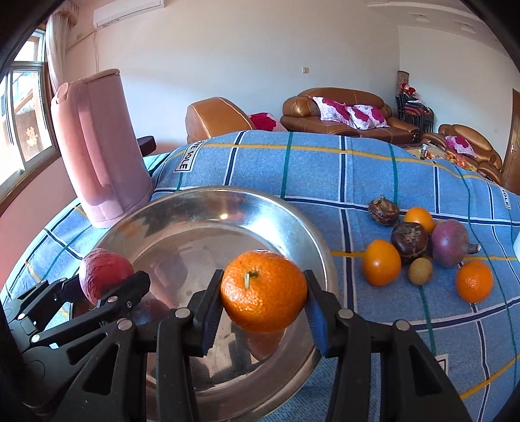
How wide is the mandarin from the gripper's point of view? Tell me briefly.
Somewhere near 4.3 centimetres.

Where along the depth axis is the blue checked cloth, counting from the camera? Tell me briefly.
Roughly 25.4 centimetres.

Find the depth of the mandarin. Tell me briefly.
About 8.5 centimetres from the camera.

